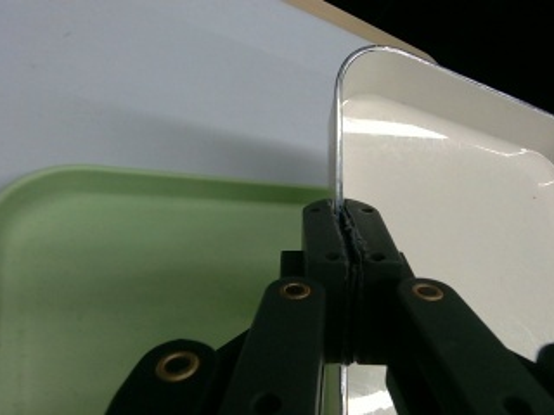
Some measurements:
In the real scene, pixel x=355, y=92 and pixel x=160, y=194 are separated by 0.10 m, point to point.
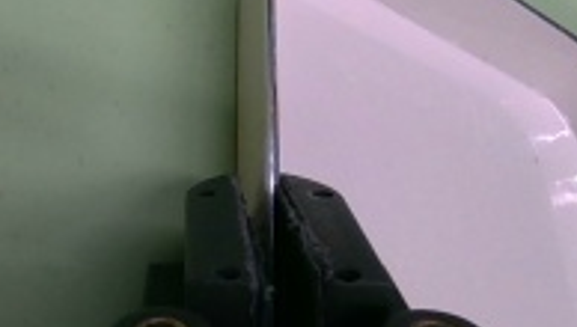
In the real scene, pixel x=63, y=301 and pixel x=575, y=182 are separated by 0.17 m, point to point.
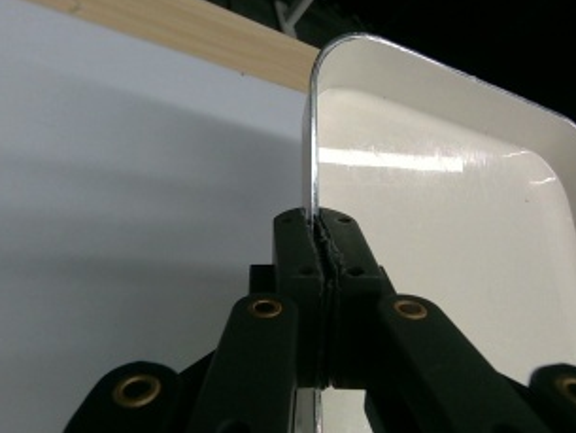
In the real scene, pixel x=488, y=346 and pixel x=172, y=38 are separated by 0.26 m, point to point.
